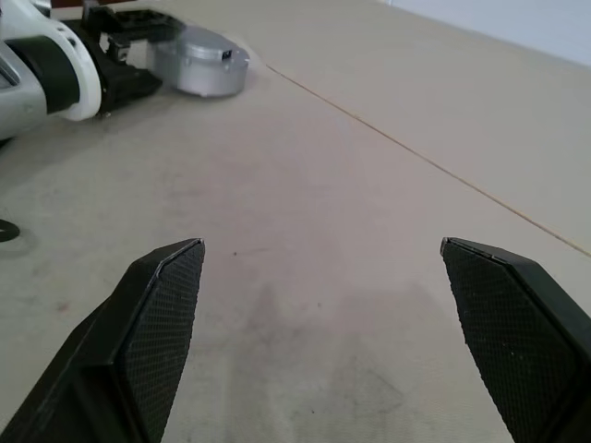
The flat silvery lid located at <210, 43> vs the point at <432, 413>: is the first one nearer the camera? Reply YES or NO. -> NO
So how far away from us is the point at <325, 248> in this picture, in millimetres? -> The point at <325, 248> sits about 202 millimetres away.
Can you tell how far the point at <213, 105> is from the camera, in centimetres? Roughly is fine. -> Its depth is about 31 centimetres.
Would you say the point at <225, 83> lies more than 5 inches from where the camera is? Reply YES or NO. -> YES
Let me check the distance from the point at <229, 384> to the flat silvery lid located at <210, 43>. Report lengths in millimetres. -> That's roughly 261 millimetres.
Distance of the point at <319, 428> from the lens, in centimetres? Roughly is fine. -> It's 14 centimetres away.
